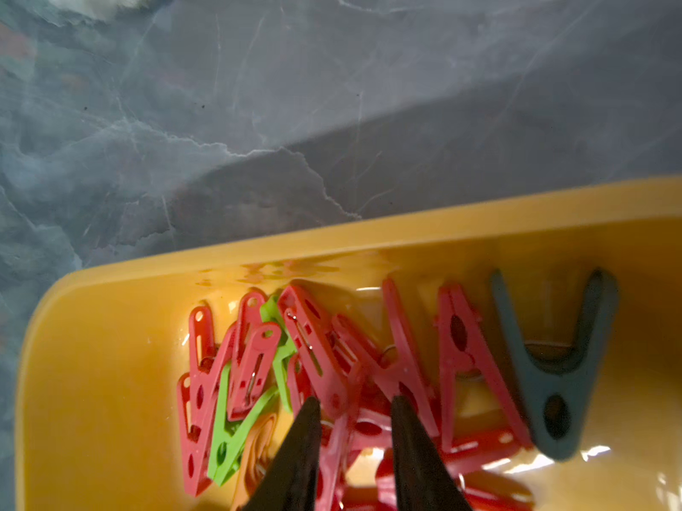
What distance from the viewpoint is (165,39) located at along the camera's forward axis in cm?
18.0

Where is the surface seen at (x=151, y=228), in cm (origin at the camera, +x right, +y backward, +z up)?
(-12.1, -18.4, 1.6)

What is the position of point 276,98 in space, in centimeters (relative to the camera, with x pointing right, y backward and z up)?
(-3.3, -14.8, 7.6)

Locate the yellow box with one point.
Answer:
(368,230)

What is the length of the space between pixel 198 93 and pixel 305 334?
0.147m

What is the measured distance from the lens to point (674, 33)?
90 mm

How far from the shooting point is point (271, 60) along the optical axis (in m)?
0.149

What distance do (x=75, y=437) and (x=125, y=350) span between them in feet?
0.104

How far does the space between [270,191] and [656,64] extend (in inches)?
6.07

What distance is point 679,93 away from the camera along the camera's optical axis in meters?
0.089

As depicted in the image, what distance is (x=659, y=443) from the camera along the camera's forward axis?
9.0cm

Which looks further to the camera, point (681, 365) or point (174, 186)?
point (174, 186)

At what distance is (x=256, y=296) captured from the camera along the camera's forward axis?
143 mm

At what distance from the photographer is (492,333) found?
0.347 ft

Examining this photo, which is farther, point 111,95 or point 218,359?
point 111,95

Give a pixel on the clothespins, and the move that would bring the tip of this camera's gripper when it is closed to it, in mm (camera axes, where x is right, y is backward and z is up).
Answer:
[324,354], offset (-8, -24, 11)

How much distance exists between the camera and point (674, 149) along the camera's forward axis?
90mm

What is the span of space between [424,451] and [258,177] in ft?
0.437

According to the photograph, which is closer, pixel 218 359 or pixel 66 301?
pixel 66 301
